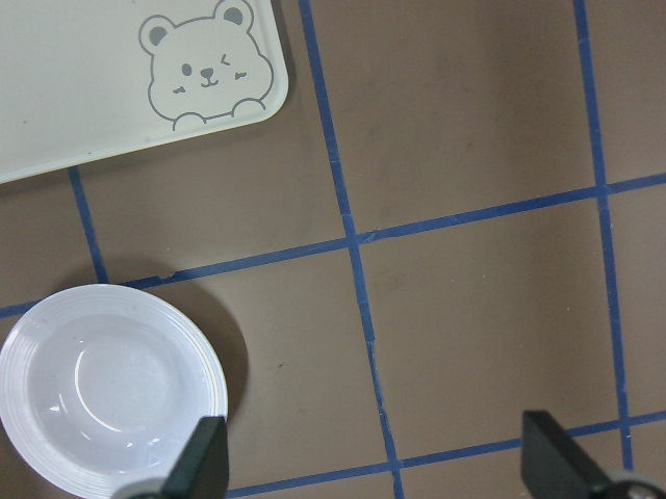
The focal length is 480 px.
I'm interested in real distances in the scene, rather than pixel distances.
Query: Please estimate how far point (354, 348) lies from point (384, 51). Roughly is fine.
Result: around 28 cm
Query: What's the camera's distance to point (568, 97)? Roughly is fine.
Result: around 44 cm
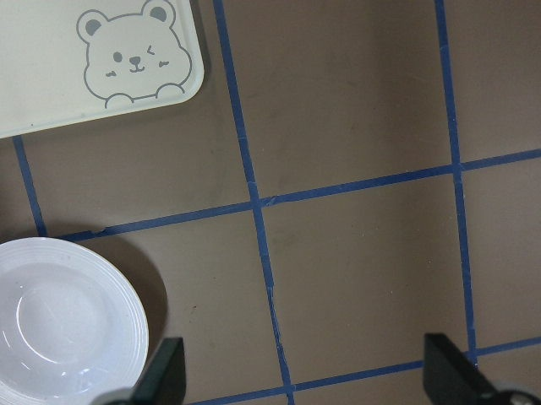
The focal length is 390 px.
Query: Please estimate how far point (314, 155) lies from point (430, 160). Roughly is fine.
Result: around 14 cm
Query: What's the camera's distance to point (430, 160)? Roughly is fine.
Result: around 46 cm
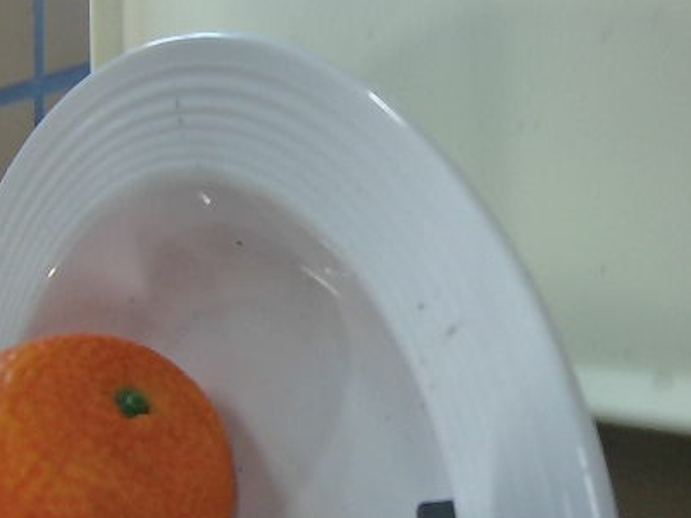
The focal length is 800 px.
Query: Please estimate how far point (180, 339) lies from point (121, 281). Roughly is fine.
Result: around 2 cm
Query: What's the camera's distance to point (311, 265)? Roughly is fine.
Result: around 17 cm
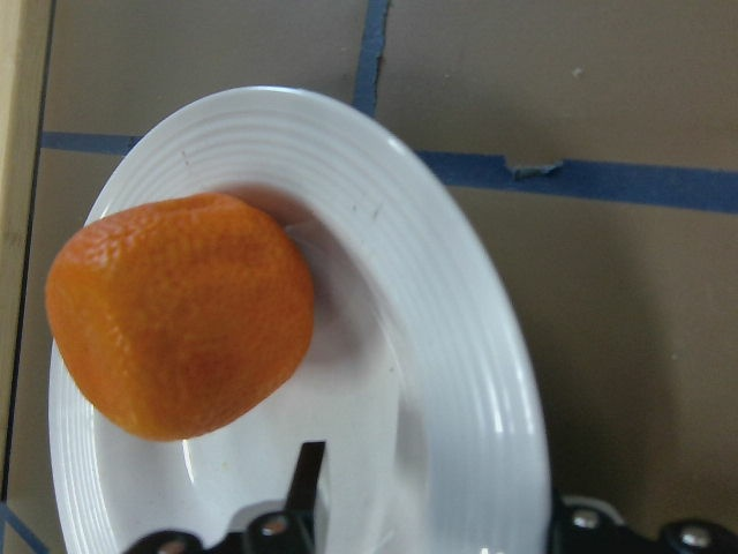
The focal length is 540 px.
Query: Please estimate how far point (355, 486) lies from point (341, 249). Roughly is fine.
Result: around 8 cm
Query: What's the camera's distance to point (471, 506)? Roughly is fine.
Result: around 13 cm
